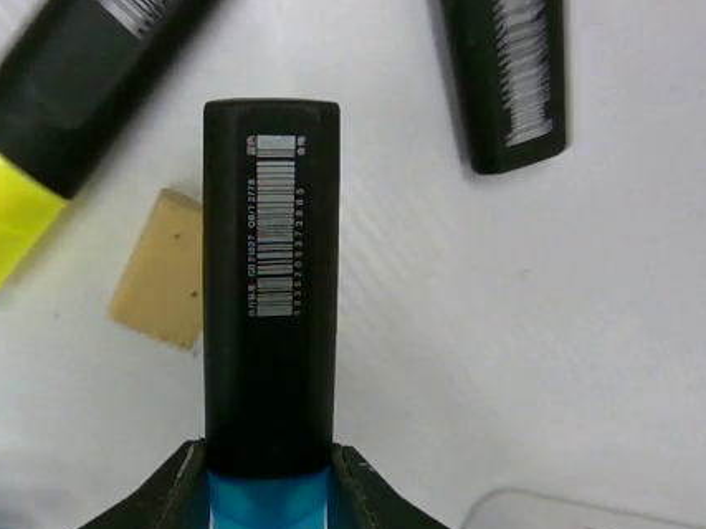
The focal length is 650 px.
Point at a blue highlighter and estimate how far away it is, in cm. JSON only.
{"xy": [270, 151], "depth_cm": 10.9}
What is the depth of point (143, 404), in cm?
17.6
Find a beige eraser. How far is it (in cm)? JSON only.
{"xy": [157, 301], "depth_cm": 15.3}
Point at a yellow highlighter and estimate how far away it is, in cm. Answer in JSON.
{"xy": [28, 142], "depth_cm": 13.0}
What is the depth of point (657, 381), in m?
0.19
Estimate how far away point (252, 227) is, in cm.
11.5
